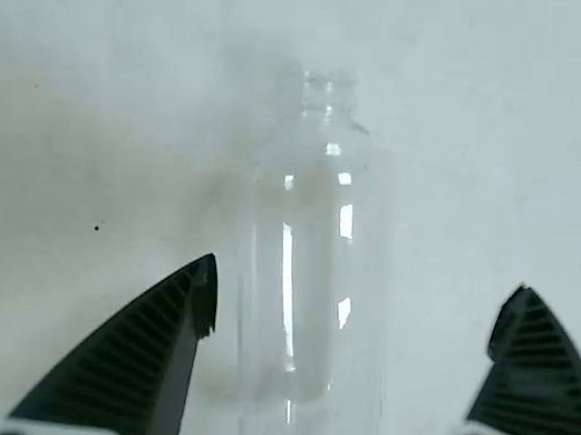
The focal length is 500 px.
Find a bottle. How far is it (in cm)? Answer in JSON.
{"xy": [313, 241], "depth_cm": 16.1}
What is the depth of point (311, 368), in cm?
16.9
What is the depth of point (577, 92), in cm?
17.4
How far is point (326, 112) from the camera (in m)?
0.156
